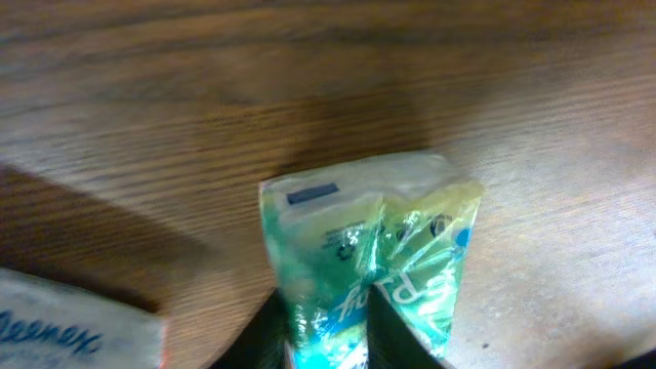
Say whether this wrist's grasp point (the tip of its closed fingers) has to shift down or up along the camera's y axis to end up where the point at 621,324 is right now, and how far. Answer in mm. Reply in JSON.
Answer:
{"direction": "down", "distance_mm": 69}

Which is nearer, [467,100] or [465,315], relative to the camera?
[467,100]

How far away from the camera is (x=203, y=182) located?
0.270 feet

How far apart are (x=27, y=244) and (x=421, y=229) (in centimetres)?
9.2

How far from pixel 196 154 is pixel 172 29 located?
0.088ft

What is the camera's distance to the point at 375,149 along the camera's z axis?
9.2 centimetres

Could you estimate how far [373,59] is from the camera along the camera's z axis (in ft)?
0.258

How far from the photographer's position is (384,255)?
0.259ft

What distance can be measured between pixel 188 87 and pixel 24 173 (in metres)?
0.039

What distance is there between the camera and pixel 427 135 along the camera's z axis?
9.6cm

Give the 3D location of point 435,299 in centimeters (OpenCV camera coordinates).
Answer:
(2.9, 3.1, 9.1)

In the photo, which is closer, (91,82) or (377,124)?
(91,82)

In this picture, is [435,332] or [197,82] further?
[435,332]

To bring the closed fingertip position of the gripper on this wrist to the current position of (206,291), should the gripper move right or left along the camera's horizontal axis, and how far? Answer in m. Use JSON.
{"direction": "left", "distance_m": 0.037}

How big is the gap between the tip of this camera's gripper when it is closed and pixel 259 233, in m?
0.027

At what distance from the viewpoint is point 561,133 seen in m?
0.113

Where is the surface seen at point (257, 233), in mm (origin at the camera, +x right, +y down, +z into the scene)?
(-20, 14, 96)

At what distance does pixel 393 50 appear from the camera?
79mm

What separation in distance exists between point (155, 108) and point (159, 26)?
1.6 cm

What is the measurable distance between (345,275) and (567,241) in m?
0.131

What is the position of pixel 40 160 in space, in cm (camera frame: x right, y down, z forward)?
(-6.0, -0.5, 6.8)

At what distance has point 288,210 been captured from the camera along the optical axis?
0.243ft

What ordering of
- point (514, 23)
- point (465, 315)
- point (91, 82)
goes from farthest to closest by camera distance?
point (465, 315), point (514, 23), point (91, 82)

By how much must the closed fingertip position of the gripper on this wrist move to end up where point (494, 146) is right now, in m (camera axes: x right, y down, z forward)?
(0.054, -0.046, 0.010)

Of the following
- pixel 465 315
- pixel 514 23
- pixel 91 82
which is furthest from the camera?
pixel 465 315

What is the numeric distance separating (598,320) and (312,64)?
267 millimetres

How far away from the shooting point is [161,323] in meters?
0.097
